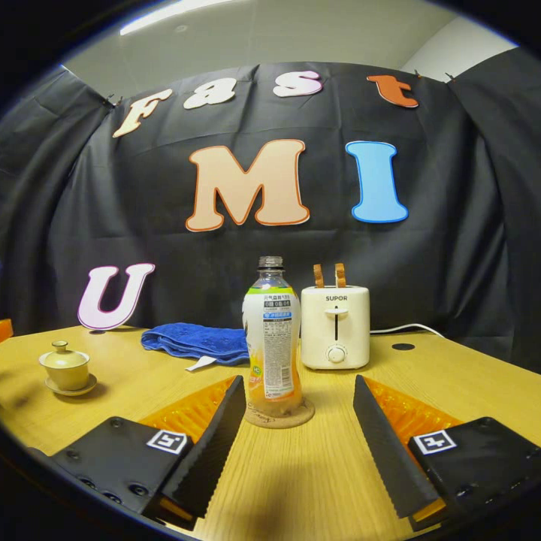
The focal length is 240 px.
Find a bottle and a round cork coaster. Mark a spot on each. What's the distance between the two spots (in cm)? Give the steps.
Bottle: pixel (272, 305), depth ≈ 24.8 cm
Round cork coaster: pixel (299, 415), depth ≈ 26.4 cm
Difference across the image ≈ 17.1 cm
Depth difference = 26.4 - 24.8 = 1.6 cm
Distance = sqrt(difference across the image^2 + depth difference^2) = sqrt(17.1^2 + 1.6^2) = 17.2 cm
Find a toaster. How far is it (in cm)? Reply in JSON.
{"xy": [336, 306], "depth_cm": 41.7}
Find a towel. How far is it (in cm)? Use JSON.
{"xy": [188, 340], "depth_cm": 51.9}
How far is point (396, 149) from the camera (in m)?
0.703
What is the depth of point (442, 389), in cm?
29.8
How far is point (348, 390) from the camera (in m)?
0.345
